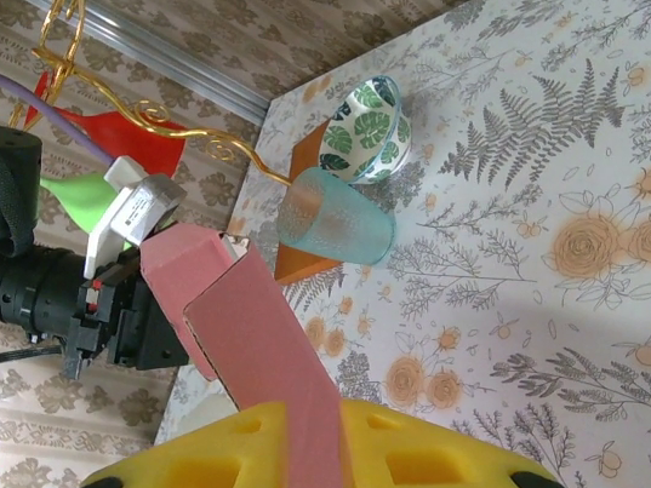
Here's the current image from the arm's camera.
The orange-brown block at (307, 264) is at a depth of 21.4 inches.
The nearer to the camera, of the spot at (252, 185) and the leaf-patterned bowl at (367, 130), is the leaf-patterned bowl at (367, 130).
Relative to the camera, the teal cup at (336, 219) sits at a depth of 16.2 inches.
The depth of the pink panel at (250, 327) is 4.8 inches.
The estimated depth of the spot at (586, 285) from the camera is 12.0 inches.
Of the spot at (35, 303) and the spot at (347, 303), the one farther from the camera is the spot at (347, 303).
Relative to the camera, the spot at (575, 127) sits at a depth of 13.7 inches.
